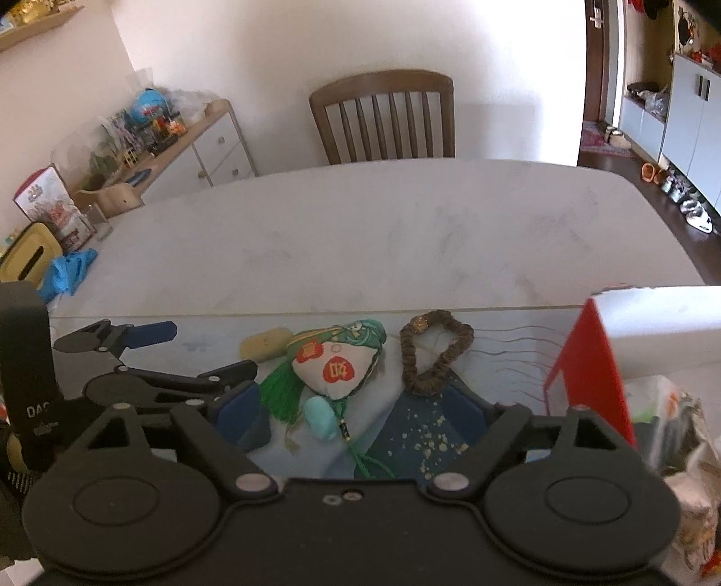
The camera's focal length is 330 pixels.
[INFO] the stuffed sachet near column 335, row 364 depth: 24 cm.
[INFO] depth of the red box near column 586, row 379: 15 cm.
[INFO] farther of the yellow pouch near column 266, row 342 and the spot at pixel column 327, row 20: The spot at pixel column 327, row 20.
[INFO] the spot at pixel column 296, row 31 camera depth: 78 cm.
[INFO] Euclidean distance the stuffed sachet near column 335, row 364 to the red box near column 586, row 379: 17 cm.
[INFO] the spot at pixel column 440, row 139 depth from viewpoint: 97 cm.
